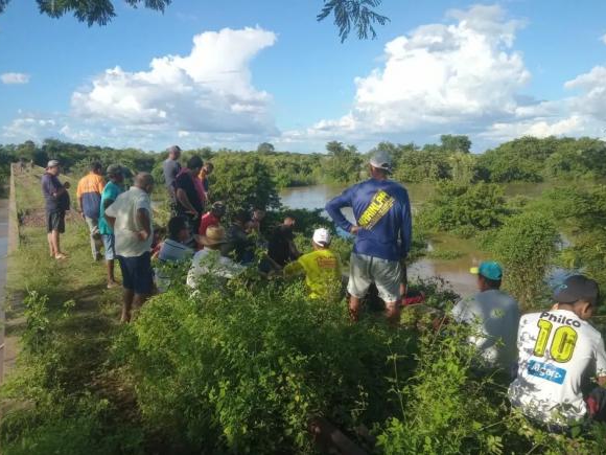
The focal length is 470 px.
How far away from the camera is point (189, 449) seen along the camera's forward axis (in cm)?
265

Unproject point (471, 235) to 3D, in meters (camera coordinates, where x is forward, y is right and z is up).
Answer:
(22.97, 8.18, -0.40)

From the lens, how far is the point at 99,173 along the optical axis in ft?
22.1

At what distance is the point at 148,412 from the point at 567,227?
7753 millimetres

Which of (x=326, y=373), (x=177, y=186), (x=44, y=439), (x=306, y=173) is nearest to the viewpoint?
(x=44, y=439)

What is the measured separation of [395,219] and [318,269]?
101 cm

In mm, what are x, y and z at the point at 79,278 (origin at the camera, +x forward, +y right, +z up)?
(6558, -3082, -707)

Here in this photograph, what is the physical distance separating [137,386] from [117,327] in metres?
1.54

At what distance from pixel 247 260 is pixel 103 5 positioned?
3.24 meters

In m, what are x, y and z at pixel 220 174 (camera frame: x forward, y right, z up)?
(17.60, -3.04, 1.98)

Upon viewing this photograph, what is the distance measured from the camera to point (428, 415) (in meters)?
2.16

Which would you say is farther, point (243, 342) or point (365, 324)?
point (365, 324)

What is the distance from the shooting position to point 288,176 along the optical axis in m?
58.3

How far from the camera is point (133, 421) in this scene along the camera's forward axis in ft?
10.3

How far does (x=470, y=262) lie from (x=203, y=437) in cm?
1739

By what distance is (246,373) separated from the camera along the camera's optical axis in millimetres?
2473

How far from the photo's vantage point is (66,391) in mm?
3459

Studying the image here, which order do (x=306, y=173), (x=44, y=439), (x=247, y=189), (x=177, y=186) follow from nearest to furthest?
(x=44, y=439), (x=177, y=186), (x=247, y=189), (x=306, y=173)

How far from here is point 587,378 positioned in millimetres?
2594

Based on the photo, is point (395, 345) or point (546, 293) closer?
point (395, 345)

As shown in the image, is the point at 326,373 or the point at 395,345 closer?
the point at 326,373

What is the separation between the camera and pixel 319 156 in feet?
249

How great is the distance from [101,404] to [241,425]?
112 centimetres
